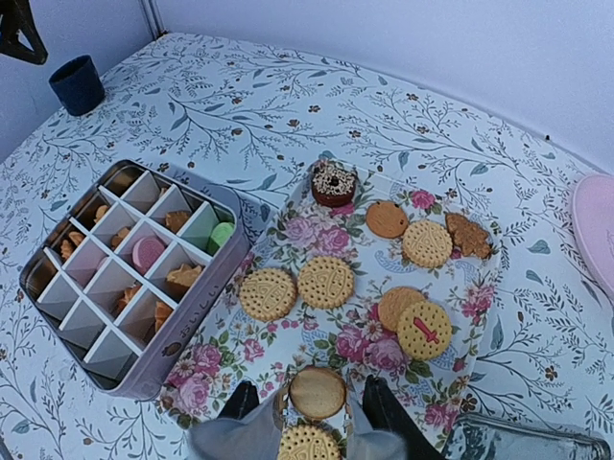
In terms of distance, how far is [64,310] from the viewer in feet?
0.836

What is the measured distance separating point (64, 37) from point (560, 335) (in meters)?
0.945

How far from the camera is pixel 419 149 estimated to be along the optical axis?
0.371 metres

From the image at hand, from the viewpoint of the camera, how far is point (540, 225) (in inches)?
11.94

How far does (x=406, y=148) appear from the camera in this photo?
0.372 meters

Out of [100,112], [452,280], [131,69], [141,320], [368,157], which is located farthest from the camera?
[131,69]

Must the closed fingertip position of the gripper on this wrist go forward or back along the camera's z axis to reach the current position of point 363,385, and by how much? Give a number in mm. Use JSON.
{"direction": "forward", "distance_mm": 137}

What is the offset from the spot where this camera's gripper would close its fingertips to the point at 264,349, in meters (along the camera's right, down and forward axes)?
(-0.037, 0.046, 0.158)

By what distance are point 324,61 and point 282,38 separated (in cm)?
12.0

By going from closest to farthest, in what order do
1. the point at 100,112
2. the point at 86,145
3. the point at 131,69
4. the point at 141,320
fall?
the point at 141,320 → the point at 86,145 → the point at 100,112 → the point at 131,69

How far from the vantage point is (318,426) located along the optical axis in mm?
211

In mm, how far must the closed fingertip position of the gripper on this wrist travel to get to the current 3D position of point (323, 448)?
147

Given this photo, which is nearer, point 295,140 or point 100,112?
point 295,140

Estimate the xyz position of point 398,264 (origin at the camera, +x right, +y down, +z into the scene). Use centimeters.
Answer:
(8.2, 3.3, 28.6)

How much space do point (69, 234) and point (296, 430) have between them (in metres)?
0.286

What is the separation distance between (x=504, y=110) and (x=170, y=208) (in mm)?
484

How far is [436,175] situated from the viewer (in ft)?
1.140

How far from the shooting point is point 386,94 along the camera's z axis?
1.429 ft

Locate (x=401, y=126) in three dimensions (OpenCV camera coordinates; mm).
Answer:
(120, -130, 395)

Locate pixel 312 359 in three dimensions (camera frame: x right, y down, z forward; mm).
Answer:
(3, 104, 244)

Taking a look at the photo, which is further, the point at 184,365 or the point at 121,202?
the point at 121,202

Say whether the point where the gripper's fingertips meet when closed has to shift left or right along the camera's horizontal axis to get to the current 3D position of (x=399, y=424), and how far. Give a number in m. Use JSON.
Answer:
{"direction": "right", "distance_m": 0.022}

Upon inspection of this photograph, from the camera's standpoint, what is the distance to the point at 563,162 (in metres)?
0.355

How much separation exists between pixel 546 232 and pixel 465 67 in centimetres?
27.1

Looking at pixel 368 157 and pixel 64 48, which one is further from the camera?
pixel 64 48

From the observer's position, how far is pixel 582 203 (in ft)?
0.968

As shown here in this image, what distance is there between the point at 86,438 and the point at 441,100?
1.931 ft
